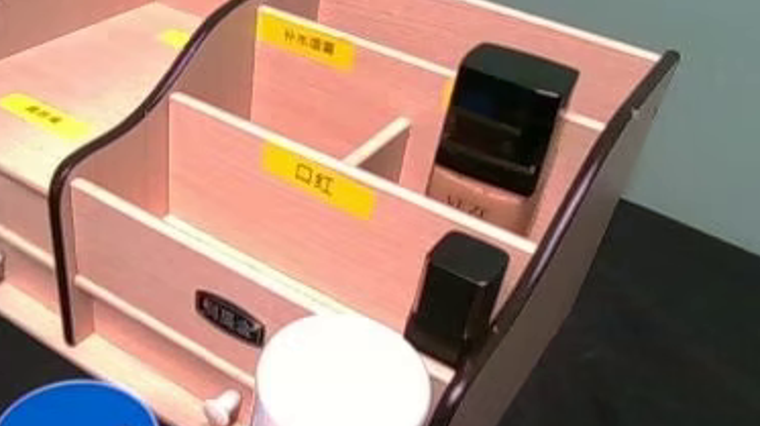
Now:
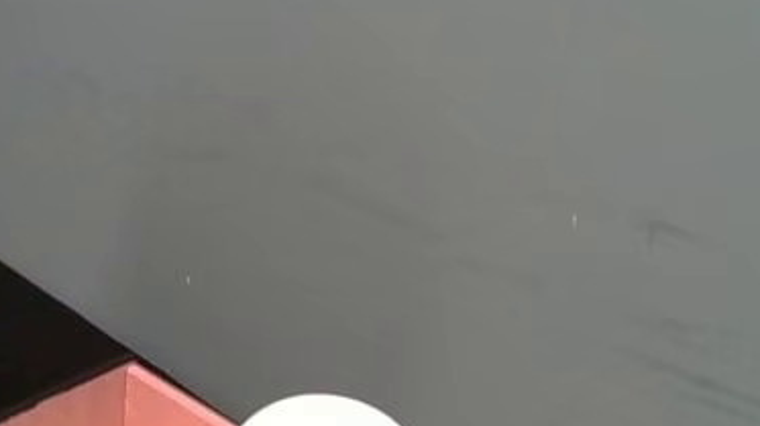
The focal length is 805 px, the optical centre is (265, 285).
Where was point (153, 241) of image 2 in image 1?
out of view
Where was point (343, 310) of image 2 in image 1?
out of view
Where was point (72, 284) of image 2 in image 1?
out of view
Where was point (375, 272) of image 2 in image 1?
out of view
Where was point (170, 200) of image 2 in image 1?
out of view
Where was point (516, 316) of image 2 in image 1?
out of view
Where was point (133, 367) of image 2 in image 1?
out of view
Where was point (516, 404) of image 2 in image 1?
out of view
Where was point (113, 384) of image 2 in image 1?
out of view
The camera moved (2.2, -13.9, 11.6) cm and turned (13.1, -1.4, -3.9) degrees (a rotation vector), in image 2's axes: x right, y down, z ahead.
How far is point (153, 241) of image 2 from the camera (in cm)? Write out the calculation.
Same point in image 1: out of view, so can't triangulate
Estimated depth: about 56.5 cm
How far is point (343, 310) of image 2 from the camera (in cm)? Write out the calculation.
Same point in image 1: out of view, so can't triangulate
Estimated depth: about 46.5 cm
